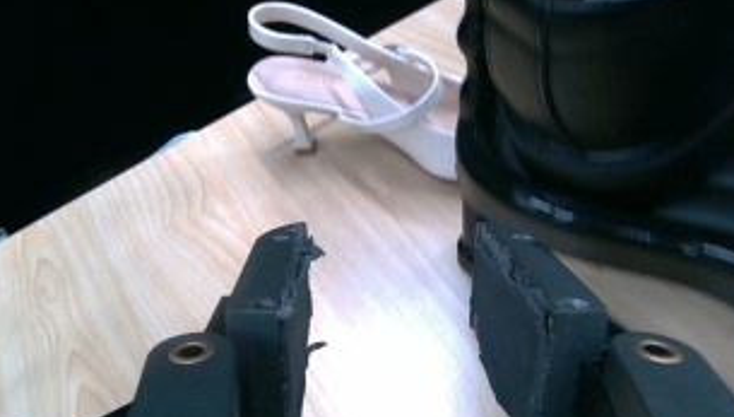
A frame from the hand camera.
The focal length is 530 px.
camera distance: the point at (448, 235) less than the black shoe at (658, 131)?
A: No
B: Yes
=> A
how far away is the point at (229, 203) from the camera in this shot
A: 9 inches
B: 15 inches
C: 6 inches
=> B
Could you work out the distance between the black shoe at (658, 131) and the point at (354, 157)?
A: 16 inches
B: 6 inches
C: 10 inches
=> C
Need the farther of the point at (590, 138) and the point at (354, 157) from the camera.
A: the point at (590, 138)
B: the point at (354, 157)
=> B
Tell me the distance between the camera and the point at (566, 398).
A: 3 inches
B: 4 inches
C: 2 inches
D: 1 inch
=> A
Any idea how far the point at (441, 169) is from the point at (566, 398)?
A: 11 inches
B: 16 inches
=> A
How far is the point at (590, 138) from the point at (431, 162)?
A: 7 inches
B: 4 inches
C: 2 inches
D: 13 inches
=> A
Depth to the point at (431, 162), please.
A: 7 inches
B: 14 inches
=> B
